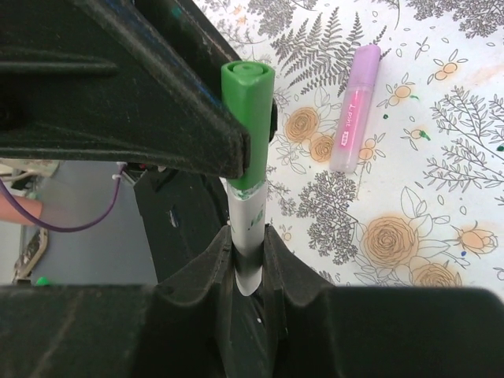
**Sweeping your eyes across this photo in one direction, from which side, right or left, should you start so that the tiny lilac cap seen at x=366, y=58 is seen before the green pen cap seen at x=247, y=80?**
right

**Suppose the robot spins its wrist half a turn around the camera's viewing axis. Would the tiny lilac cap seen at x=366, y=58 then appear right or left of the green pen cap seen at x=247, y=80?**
left

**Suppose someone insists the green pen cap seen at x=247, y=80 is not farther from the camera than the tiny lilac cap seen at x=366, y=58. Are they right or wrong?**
right

